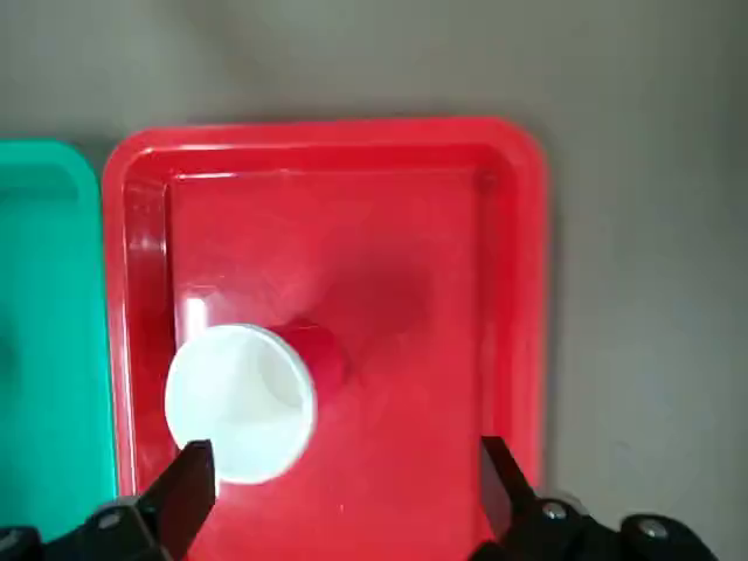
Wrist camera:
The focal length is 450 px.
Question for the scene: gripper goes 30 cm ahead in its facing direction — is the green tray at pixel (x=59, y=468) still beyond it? no
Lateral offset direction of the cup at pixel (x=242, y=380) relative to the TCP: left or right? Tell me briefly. Left for the cup at pixel (x=242, y=380).
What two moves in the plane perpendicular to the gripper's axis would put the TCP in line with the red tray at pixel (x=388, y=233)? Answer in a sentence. In the tool frame, pointing the fingers straight at the red tray at pixel (x=388, y=233) calls for a shift of 1.6 cm to the right and 7.0 cm up.
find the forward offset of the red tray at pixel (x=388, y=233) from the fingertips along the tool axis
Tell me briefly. 14.6 cm along the approach axis.
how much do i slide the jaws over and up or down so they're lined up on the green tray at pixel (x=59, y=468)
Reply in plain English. Needs 22.5 cm to the left and 10.2 cm down to point at the green tray at pixel (x=59, y=468).
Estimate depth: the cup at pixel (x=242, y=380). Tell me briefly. About 19.8 cm from the camera.
